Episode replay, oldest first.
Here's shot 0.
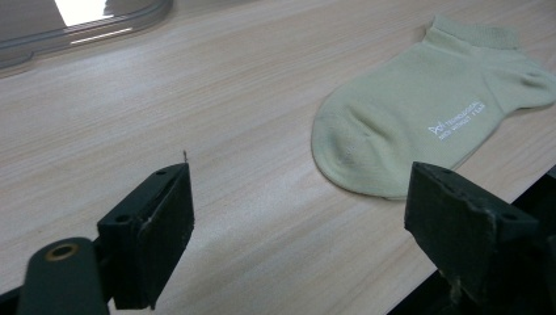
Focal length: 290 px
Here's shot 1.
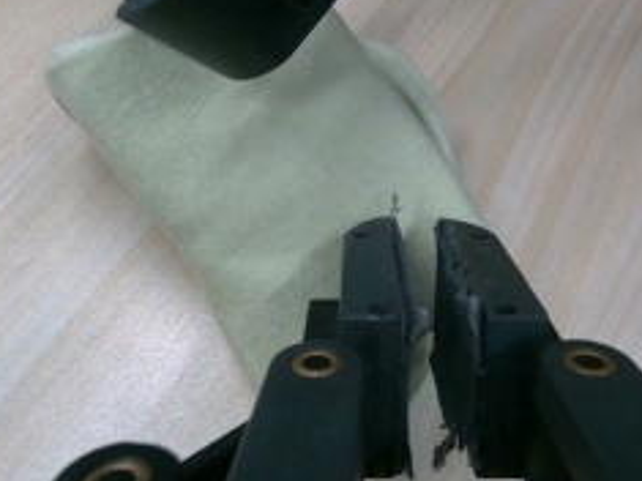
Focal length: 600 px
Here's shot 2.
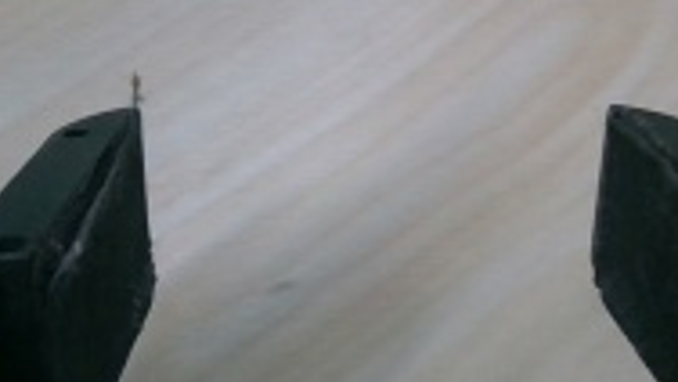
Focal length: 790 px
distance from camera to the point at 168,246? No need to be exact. 13 cm
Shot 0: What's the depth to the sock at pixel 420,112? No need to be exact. 18 cm
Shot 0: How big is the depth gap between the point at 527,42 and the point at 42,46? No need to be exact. 7 cm
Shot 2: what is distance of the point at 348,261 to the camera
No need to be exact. 13 cm
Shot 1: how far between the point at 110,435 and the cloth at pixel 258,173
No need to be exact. 6 cm
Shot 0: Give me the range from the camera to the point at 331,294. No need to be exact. 12 cm
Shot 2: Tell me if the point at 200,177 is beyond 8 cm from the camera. yes
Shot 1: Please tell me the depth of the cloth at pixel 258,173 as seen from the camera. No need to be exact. 12 cm
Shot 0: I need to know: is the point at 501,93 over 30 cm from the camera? no
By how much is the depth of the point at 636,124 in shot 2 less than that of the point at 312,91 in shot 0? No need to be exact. 9 cm
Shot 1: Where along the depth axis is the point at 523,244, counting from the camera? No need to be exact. 13 cm
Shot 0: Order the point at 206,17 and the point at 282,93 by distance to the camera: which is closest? the point at 282,93
